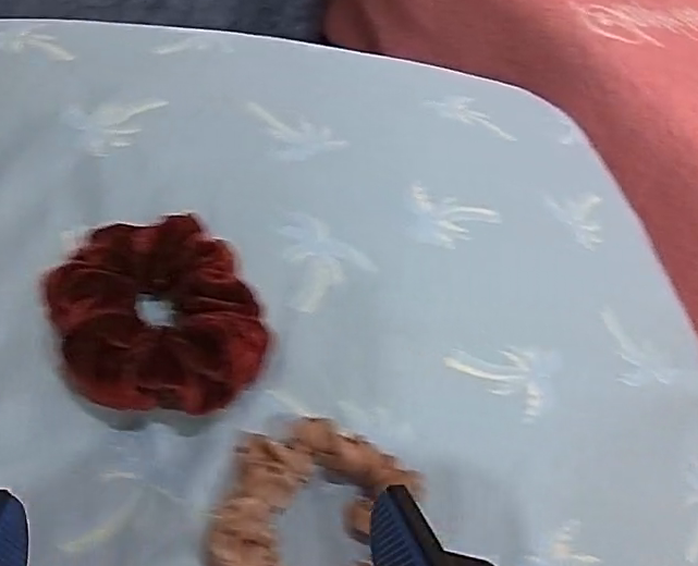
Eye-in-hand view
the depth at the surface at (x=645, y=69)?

roughly 45.1 cm

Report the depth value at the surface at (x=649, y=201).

roughly 46.3 cm

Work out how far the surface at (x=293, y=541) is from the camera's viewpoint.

roughly 20.0 cm

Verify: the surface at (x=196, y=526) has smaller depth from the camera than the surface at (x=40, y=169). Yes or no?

yes

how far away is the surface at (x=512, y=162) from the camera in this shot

roughly 37.3 cm

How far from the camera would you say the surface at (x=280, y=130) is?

roughly 32.2 cm

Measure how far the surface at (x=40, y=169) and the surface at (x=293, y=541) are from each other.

roughly 18.3 cm

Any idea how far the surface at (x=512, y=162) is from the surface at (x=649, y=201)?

roughly 15.9 cm

